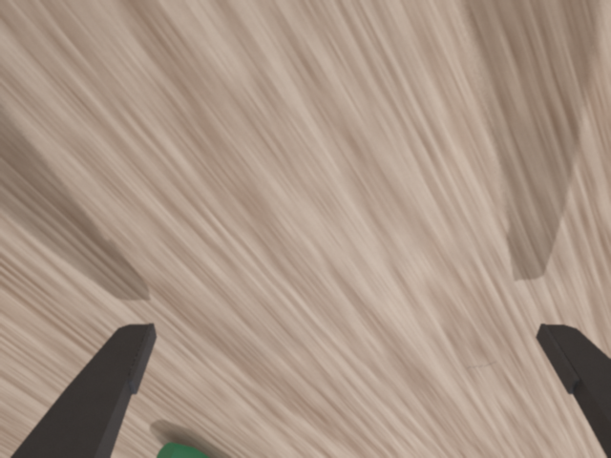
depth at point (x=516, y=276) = 103 millimetres
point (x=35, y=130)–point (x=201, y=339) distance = 55 millimetres
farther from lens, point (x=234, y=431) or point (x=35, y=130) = Point (x=234, y=431)
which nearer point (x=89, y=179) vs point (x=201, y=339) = Point (x=89, y=179)
